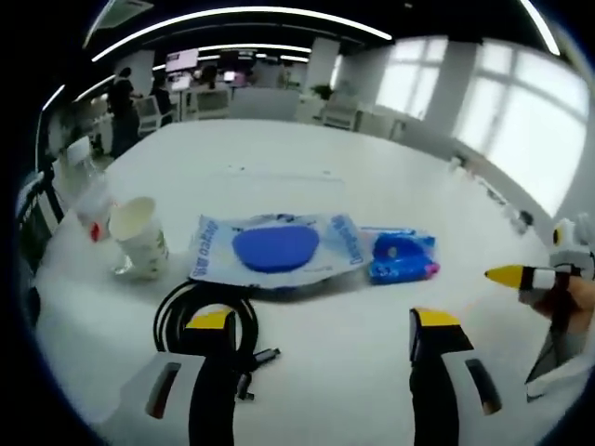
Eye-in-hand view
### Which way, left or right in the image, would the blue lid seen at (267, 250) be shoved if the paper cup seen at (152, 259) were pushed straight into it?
right

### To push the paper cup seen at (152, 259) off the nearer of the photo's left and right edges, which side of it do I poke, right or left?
right

